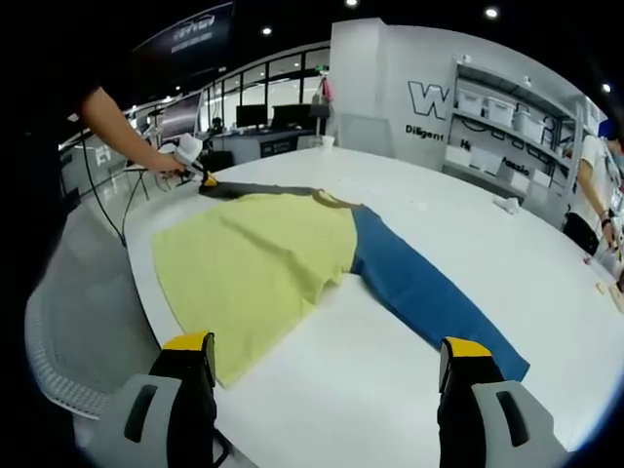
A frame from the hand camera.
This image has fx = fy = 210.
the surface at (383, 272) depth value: 11 inches.
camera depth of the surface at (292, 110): 120 inches.
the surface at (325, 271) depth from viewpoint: 11 inches.
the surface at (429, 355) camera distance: 7 inches.
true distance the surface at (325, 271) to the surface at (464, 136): 104 inches.
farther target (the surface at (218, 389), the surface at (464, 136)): The surface at (464, 136).
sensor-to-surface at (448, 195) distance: 24 inches.
